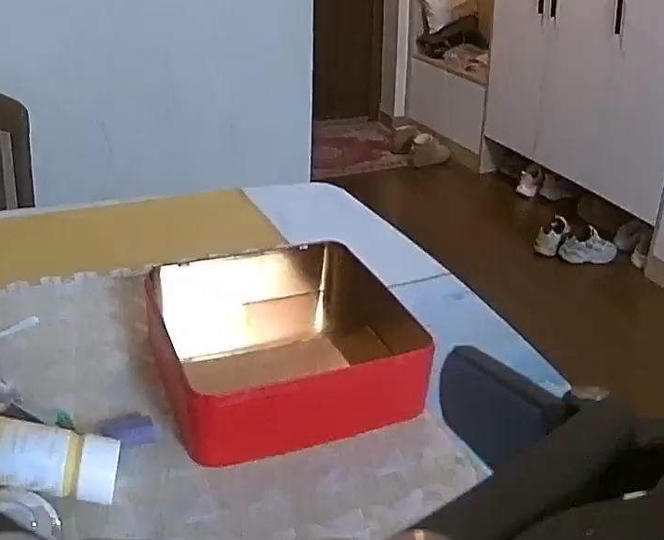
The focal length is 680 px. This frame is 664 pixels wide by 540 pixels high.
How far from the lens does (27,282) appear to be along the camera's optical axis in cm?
63.5

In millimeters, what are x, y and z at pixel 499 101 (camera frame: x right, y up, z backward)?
(711, 679, -2762)

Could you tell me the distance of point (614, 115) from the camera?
220.9cm

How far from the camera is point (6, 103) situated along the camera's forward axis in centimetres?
114.8

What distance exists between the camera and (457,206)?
106.52 inches

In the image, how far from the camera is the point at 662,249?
6.977 feet

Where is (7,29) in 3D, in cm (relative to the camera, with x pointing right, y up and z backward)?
(-65.0, 48.3, -123.0)

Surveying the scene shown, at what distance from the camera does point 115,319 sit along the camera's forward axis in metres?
0.60

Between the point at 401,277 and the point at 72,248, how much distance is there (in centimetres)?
34.9

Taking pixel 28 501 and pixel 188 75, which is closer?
pixel 28 501

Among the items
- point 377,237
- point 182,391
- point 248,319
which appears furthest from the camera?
point 377,237

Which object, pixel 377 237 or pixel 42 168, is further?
pixel 42 168

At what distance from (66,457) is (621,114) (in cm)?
221.4

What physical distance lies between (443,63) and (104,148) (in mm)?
2063

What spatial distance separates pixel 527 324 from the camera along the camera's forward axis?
1988 millimetres

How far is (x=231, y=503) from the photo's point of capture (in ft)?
1.40

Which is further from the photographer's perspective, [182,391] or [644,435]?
[182,391]

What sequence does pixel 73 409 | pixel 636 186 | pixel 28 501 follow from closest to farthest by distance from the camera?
pixel 28 501
pixel 73 409
pixel 636 186

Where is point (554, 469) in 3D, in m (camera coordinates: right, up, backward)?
(0.027, -0.024, -0.077)

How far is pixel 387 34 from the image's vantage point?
10.738 feet

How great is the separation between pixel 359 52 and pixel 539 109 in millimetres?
1126

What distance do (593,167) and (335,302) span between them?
2014 mm

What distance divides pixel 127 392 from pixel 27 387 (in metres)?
0.08
